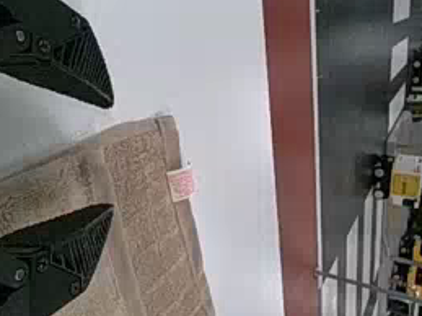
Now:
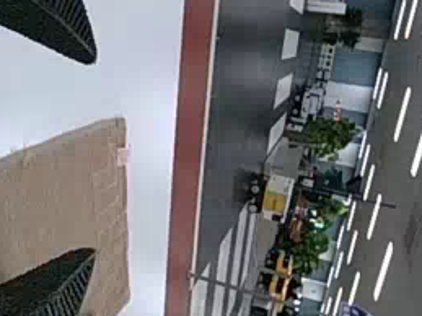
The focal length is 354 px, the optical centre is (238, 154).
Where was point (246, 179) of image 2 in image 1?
[367, 163]
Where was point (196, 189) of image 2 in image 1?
[313, 181]
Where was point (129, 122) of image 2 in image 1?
[184, 122]
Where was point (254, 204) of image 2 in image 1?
[380, 189]
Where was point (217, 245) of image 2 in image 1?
[343, 237]
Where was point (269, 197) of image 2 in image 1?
[397, 180]
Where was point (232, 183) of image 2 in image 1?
[351, 169]
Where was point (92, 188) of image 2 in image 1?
[123, 252]
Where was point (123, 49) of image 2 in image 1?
out of view
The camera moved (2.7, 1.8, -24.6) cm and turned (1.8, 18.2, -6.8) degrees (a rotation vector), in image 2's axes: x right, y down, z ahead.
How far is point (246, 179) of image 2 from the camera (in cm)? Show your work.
In image 1: (367, 163)
Lens distortion: small
With the camera's turn undone = (367, 163) rotated by (-1.8, -18.2, 6.8) degrees = (247, 181)
Shift in y = 181 - 179 = 2 px, too small to triangulate
Estimated depth ≈ 565.8 cm
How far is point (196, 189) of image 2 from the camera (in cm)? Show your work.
In image 1: (313, 181)
Lens distortion: small
With the camera's turn undone = (313, 181) rotated by (-1.8, -18.2, 6.8) degrees = (195, 194)
Shift in y = 194 - 189 = 5 px, too small to triangulate
Estimated depth ≈ 335.7 cm
